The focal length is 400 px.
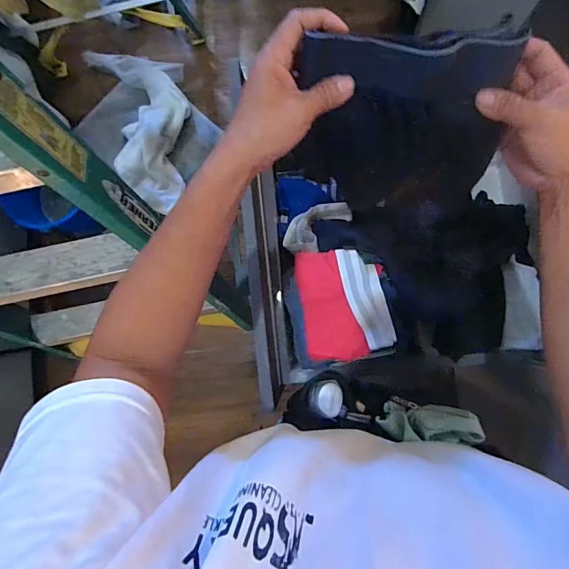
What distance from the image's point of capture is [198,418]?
3.650 ft

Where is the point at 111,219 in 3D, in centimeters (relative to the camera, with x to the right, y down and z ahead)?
(-25.0, -9.5, 58.2)

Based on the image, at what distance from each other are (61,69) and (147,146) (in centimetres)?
46.1

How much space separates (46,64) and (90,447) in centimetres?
149.3

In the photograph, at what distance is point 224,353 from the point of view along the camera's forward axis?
1120 millimetres

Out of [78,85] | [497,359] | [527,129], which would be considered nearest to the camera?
[527,129]

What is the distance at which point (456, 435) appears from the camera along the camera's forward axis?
0.482 meters

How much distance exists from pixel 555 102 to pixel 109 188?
0.542 meters

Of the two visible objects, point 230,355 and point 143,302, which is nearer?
point 143,302

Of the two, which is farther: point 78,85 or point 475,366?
point 78,85

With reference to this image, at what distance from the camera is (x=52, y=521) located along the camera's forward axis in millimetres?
212

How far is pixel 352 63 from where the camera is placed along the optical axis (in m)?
0.684

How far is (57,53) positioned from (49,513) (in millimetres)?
1539

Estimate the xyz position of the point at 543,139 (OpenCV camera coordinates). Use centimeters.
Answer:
(20.4, -11.5, 30.0)

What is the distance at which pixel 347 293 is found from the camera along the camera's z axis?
0.646 metres

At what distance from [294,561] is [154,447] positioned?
4.60 inches

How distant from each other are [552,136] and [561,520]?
269 mm

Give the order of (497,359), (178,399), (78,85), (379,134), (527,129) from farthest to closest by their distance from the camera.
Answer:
1. (78,85)
2. (178,399)
3. (379,134)
4. (497,359)
5. (527,129)

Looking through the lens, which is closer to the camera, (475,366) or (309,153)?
(475,366)

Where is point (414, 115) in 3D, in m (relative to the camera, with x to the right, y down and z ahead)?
(0.230, -0.298, 0.679)

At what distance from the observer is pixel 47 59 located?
1.305m

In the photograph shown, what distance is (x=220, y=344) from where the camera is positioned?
3.653 ft

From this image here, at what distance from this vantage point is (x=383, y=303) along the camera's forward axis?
628mm
